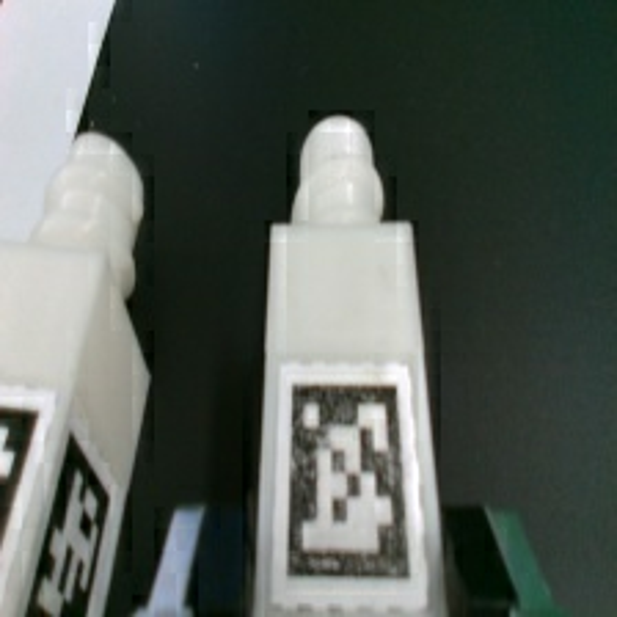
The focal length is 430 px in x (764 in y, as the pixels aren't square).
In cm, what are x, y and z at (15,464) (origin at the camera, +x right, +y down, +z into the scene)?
(-5.1, 1.6, 7.5)

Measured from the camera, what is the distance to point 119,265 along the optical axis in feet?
0.35

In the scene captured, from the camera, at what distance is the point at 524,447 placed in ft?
0.35

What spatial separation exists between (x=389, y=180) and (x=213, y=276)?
5.8 cm

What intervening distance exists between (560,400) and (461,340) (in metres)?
0.03

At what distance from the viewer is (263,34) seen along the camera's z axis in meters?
0.17

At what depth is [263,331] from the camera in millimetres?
120

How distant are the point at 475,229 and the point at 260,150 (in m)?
0.07

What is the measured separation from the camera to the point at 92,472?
89 millimetres

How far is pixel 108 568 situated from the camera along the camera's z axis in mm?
96

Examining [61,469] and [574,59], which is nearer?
[61,469]

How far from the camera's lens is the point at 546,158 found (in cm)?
14.1

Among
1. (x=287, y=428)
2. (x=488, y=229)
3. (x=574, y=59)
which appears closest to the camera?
(x=287, y=428)

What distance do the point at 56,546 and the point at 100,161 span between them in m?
0.06

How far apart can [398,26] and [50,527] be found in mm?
144

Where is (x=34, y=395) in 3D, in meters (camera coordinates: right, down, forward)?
(-0.051, 0.009, 0.080)

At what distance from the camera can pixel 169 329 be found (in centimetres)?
12.1

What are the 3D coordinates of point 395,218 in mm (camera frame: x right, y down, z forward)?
(25, -15, 133)

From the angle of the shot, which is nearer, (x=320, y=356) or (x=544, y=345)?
(x=320, y=356)

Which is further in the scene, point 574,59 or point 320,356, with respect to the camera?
point 574,59

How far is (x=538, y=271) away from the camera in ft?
0.41

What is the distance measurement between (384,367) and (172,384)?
0.214 ft

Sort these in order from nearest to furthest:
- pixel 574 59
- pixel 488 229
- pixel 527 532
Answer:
pixel 527 532 → pixel 488 229 → pixel 574 59
